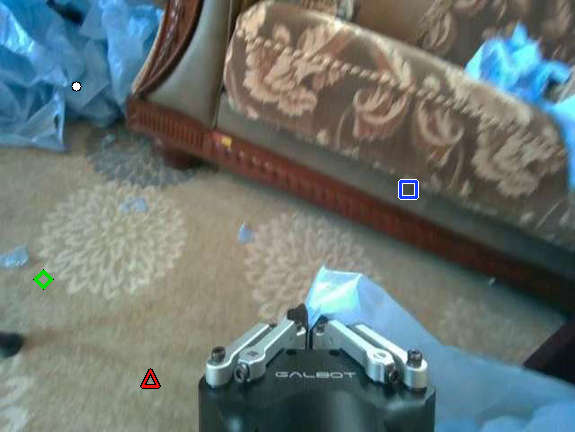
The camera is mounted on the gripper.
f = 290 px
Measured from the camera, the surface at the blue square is 88.5 centimetres away.
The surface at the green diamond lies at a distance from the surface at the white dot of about 49.7 centimetres.
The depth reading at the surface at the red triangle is 56.3 centimetres.
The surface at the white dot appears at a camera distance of 87.9 centimetres.
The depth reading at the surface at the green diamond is 60.9 centimetres.
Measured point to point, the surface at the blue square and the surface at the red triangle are 76.5 centimetres apart.
